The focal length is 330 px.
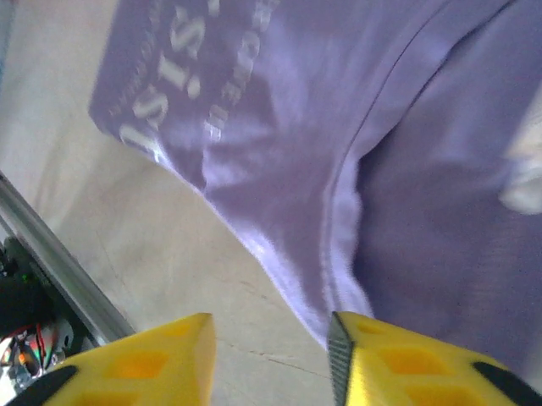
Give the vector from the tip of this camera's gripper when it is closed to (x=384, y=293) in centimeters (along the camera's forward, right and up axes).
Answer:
(5.1, 5.0, -0.4)

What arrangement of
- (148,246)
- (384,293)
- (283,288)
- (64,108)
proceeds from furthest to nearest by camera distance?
(64,108), (148,246), (283,288), (384,293)

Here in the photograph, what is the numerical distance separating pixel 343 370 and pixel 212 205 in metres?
0.136

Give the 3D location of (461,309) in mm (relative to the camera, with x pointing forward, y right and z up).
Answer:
(129, 76, -41)

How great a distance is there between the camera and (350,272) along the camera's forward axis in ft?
0.491

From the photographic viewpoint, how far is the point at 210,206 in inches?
8.52

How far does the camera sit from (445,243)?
0.137 meters

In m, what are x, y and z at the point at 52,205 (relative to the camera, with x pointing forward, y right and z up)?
(0.352, -0.228, -0.002)

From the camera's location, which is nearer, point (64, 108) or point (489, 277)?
point (489, 277)

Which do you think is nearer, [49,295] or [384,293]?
[384,293]

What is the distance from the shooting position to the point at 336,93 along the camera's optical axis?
6.20 inches

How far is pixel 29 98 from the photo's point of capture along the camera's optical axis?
1.319ft

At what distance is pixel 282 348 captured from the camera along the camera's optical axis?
0.179m

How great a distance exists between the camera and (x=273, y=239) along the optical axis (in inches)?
6.65

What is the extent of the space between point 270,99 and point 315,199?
0.060 m

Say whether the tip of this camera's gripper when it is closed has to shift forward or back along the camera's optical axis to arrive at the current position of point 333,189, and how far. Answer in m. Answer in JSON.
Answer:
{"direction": "forward", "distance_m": 0.062}

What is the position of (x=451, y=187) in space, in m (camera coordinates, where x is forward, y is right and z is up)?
(0.136, 0.076, 0.007)

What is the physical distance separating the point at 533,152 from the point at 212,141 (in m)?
0.152

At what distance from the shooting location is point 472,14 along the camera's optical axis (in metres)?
0.132

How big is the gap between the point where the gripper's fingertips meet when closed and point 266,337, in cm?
10.1

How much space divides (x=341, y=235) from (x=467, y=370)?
0.093 m

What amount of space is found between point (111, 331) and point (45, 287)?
0.393ft

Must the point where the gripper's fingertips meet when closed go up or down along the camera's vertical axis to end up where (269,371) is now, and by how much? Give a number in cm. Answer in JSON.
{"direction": "down", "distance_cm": 5.8}

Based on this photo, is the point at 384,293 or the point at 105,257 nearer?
the point at 384,293

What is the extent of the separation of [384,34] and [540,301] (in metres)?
0.123

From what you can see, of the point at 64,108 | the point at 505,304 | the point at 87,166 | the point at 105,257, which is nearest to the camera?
the point at 505,304

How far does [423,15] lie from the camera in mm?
138
